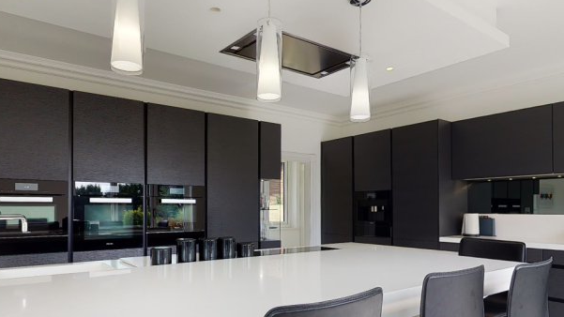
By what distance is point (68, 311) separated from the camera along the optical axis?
3.78 feet

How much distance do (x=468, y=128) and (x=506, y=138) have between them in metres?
0.42

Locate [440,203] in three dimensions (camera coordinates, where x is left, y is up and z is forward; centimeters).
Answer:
(-157, -44, 411)

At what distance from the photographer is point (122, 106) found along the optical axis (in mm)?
3799

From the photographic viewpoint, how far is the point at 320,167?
5876mm

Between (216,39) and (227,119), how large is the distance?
1.88 meters

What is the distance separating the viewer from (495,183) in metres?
4.17

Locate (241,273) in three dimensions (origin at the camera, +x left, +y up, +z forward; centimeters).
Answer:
(15, -45, 171)

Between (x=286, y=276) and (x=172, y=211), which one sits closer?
(x=286, y=276)

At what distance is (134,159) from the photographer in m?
3.81

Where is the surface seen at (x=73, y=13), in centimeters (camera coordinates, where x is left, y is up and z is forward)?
(104, 73, 229)

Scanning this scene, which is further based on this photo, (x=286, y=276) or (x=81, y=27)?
(x=81, y=27)

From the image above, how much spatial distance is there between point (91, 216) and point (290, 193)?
2701 millimetres

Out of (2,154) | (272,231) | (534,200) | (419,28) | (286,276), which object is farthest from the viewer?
(272,231)

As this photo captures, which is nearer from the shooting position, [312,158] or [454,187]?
[454,187]

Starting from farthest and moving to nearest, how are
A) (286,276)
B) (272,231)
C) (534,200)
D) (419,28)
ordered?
(272,231) > (534,200) > (419,28) > (286,276)

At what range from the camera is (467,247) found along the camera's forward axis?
259 centimetres

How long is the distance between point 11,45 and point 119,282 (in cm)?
293

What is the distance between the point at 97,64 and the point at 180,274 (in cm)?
296

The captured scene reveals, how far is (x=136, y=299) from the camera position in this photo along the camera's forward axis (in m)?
1.26

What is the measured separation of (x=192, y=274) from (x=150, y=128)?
8.09ft

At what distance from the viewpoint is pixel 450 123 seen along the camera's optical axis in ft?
14.3

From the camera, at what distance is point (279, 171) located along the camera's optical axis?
470cm
